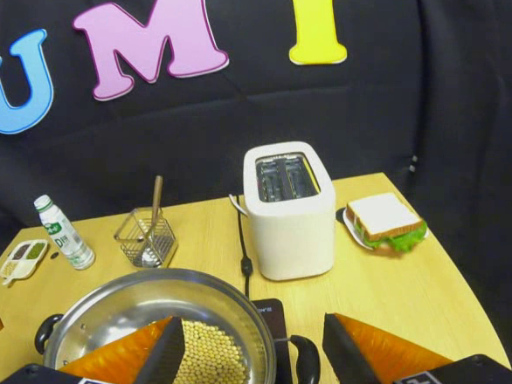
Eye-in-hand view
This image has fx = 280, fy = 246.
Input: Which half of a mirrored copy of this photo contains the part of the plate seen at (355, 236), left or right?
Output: left
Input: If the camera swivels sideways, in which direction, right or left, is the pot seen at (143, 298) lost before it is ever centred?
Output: right
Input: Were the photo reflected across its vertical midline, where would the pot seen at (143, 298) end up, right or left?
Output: right
